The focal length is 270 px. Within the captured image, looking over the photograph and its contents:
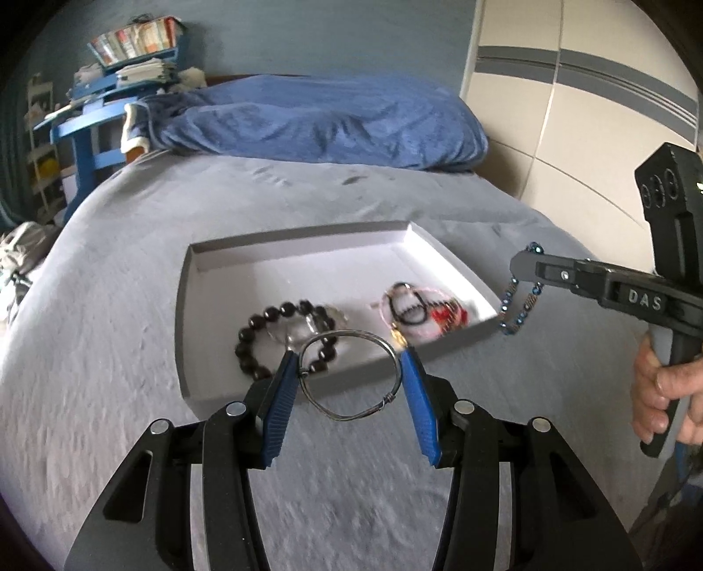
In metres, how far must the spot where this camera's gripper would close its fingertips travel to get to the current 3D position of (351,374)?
0.052

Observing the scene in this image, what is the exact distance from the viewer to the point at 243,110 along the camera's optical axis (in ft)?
2.429

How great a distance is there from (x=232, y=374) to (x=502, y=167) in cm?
181.1

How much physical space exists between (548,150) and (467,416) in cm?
162.0

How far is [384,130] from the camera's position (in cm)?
87.1

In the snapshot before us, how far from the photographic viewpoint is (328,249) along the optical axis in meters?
0.337

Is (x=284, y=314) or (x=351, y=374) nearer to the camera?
(x=351, y=374)

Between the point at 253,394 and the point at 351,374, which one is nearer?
the point at 253,394

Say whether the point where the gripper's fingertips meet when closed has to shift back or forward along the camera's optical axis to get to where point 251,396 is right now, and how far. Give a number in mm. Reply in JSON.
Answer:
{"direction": "back", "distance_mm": 46}

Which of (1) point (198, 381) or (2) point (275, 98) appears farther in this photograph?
(2) point (275, 98)

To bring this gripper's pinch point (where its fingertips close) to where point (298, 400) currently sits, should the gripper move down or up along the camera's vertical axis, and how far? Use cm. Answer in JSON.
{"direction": "down", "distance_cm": 4.4}

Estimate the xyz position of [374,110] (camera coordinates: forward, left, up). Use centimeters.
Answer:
(88.0, -8.9, 69.9)

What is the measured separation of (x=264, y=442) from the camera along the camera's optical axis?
6.8cm

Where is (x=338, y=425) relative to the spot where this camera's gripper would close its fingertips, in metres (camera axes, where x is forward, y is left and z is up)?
(0.041, 0.009, -0.059)

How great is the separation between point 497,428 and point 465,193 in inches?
31.67

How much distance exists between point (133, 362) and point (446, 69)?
2257 mm

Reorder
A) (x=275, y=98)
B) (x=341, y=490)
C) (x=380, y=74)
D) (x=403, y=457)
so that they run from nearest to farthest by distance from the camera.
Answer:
(x=341, y=490) < (x=403, y=457) < (x=275, y=98) < (x=380, y=74)

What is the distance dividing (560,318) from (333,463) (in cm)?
35.9

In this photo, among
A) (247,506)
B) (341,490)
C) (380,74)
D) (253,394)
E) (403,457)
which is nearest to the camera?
(247,506)

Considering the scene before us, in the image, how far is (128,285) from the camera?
237 mm

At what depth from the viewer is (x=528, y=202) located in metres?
1.266

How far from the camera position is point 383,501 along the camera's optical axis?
0.130m

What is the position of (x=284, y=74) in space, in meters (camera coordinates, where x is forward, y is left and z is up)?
(1.206, 0.401, 1.300)

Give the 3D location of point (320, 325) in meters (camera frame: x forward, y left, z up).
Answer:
(0.222, 0.025, -0.029)

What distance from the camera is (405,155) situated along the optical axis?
34.43 inches

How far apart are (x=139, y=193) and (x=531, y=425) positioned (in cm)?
68.0

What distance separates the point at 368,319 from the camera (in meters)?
0.258
